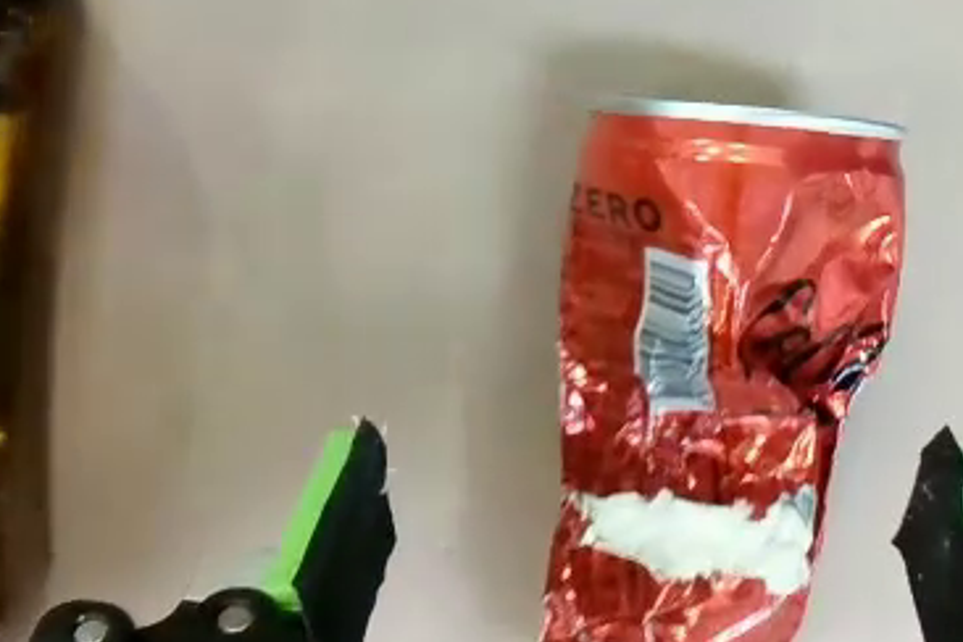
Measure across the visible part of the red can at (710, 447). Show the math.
True size ≈ 4.4 cm
Opposite edges: (562, 431), (831, 461)
Size in the image = √((831 - 562)² + (461 - 431)²) = 271 px
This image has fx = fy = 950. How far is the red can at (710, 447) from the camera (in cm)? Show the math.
Distance from the camera = focal length · true size / size in the image = 950 · 4.4 / 271 = 15.4 cm
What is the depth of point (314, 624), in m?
0.102
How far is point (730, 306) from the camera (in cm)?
13.4
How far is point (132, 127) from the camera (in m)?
0.162
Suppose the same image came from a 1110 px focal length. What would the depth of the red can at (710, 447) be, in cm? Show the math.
Distance from the camera = focal length · true size / size in the image = 1110 · 4.4 / 271 = 18.0 cm
